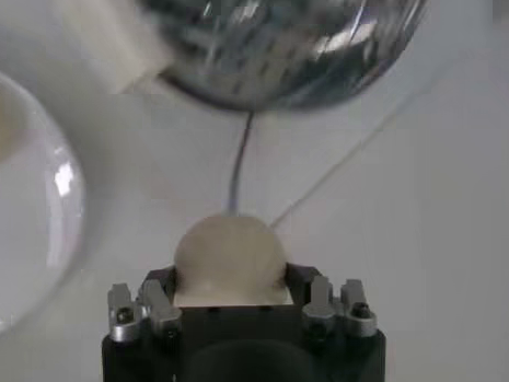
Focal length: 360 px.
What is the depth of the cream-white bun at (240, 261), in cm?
23.9
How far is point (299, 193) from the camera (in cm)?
58.6
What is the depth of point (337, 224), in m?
0.64
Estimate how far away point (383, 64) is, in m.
0.31
